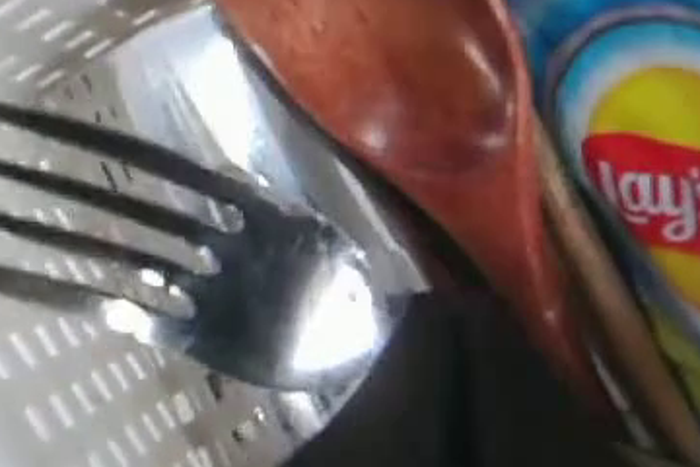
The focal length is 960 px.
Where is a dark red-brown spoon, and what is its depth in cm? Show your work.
Position in the image: (376, 26)
Edges: (374, 166), (517, 34)
Span in the image = sqrt((517 - 374)^2 + (166 - 34)^2) = 195 px
True span ≈ 2.5 cm
Depth = focal length * true span / span in the image = 960 * 2.5 / 195 = 12.3 cm
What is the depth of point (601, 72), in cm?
12.2
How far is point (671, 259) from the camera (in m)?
0.131
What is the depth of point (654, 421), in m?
0.147
